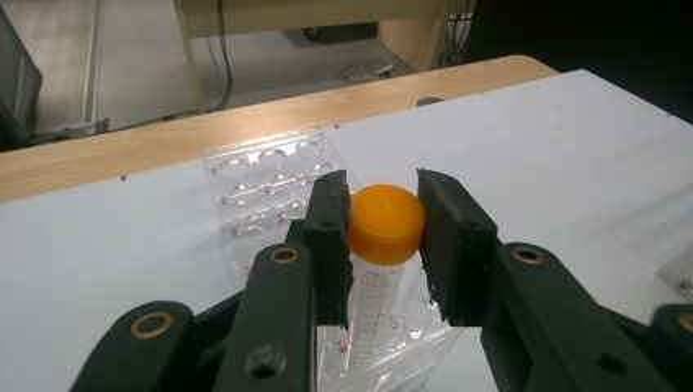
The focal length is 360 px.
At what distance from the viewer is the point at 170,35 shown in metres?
2.12

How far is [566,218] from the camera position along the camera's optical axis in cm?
30.0

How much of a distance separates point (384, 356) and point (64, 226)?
0.845ft

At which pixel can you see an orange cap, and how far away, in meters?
[386, 222], 0.097 meters

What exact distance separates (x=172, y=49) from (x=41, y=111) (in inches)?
29.75

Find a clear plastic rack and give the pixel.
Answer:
[260,175]

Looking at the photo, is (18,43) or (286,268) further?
(18,43)

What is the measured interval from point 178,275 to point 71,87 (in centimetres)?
190.2

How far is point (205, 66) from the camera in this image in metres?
1.83

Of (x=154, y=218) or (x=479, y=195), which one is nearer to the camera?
(x=154, y=218)

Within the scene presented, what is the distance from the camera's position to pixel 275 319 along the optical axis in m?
0.06

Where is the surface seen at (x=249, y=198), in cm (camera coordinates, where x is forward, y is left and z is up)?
(19.6, 5.3, -0.1)

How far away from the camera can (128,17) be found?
228.1 centimetres

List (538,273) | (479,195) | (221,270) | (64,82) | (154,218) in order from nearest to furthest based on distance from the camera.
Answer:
(538,273) < (221,270) < (154,218) < (479,195) < (64,82)

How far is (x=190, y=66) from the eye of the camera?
4.703 feet

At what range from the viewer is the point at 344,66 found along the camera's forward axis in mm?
1966

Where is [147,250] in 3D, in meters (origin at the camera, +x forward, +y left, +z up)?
(0.248, 0.139, -0.038)

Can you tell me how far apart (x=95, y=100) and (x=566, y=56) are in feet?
6.10

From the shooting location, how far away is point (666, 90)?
855 millimetres
